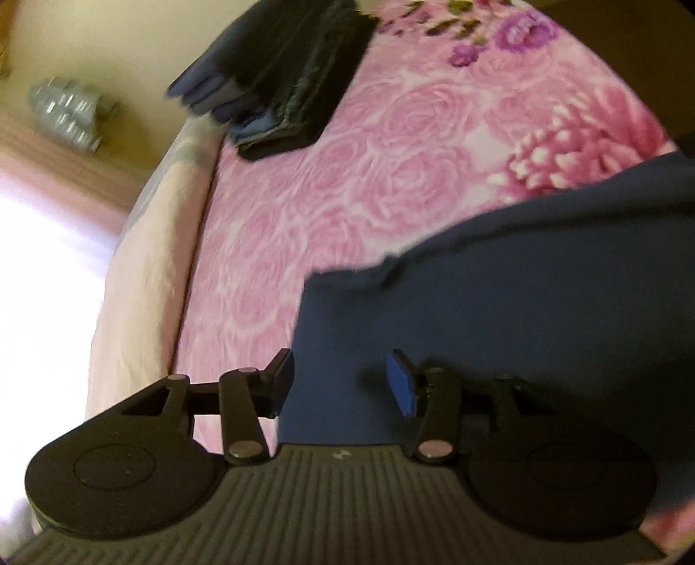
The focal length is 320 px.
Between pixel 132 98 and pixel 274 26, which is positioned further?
pixel 132 98

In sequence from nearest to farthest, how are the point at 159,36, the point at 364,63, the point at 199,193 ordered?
1. the point at 364,63
2. the point at 199,193
3. the point at 159,36

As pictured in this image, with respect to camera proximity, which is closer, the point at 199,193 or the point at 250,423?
the point at 250,423

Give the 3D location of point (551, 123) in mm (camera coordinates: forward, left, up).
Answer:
(204, -172, 128)

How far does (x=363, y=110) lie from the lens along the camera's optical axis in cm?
40.0

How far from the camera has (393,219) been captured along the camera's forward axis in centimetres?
29.4

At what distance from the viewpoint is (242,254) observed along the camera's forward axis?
489mm

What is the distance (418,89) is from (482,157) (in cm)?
15.8

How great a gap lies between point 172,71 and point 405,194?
1721 millimetres

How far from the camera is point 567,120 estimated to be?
193 millimetres

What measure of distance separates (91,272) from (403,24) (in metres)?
1.703

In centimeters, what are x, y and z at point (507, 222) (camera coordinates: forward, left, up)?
(18.5, -10.4, 3.5)

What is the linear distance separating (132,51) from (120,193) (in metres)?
0.807

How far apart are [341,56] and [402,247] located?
38.7cm

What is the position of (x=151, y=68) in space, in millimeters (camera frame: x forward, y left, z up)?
(1231, 1034, 1124)

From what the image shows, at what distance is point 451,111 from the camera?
0.288 m

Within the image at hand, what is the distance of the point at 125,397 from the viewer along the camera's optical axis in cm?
46.0

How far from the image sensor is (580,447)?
48 millimetres

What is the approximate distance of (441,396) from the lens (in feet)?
0.272

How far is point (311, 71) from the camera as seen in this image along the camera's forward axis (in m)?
0.431

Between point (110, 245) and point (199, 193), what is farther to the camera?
point (110, 245)

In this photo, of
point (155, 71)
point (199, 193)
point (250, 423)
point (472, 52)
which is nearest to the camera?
point (250, 423)

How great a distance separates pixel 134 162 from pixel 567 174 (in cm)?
212.4
